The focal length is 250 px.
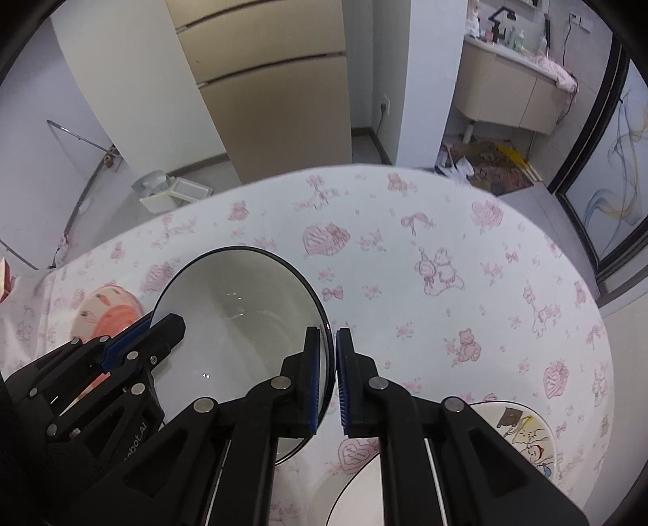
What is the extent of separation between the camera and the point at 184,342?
0.140 m

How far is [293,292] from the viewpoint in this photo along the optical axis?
5.20 inches

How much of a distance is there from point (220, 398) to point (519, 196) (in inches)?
68.17

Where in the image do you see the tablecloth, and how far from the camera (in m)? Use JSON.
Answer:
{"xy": [404, 251], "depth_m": 0.230}

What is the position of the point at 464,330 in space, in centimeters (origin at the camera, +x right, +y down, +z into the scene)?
(12.5, 5.3, 18.9)

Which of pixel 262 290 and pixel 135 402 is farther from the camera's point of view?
pixel 262 290

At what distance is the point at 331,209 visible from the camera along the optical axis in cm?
26.1

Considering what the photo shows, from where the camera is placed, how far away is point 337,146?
0.952 meters

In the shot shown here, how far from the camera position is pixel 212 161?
145.2 centimetres

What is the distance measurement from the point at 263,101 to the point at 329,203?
2.383 ft

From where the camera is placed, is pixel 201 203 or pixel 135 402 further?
pixel 201 203

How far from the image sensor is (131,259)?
0.859 feet

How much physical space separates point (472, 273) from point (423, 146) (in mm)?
1110

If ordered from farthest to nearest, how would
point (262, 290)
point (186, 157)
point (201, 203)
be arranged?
point (186, 157) → point (201, 203) → point (262, 290)

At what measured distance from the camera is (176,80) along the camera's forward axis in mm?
875

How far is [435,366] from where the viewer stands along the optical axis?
17.9cm

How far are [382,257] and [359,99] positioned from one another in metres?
1.412

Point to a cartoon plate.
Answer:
[522,429]

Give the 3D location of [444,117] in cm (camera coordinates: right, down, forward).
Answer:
(56.5, -71.0, 89.0)
